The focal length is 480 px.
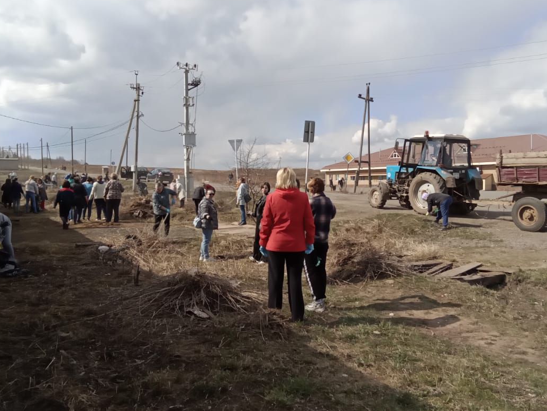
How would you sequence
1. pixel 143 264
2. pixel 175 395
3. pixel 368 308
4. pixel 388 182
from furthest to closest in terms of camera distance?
1. pixel 388 182
2. pixel 143 264
3. pixel 368 308
4. pixel 175 395

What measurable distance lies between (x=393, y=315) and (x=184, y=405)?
3240 millimetres

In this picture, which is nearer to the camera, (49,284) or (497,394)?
(497,394)

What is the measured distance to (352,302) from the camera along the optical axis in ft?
21.1

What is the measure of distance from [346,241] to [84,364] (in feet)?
18.7

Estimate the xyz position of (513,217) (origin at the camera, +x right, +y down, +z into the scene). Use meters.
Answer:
(6.27, 0.31, 12.50)

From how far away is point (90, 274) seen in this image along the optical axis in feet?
25.5

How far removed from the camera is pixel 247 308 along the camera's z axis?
18.2 feet

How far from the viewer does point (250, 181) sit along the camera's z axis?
60.1 ft

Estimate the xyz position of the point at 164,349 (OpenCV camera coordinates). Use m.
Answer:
(-0.98, 1.29, 4.31)

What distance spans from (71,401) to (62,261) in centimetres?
616

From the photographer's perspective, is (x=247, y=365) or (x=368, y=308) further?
(x=368, y=308)

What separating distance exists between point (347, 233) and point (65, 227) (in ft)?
26.3

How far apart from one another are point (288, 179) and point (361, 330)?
175 cm

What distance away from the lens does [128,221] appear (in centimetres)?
1618

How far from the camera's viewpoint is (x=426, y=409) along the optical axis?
3316 millimetres

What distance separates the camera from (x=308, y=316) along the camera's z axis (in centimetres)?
545

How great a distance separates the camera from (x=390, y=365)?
4.07 m

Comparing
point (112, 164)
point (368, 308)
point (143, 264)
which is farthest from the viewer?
point (112, 164)

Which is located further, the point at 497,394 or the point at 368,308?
the point at 368,308

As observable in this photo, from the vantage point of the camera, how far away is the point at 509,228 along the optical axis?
42.2ft

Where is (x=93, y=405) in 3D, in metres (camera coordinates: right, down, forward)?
(-1.20, 1.33, 3.23)

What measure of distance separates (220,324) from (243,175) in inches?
541
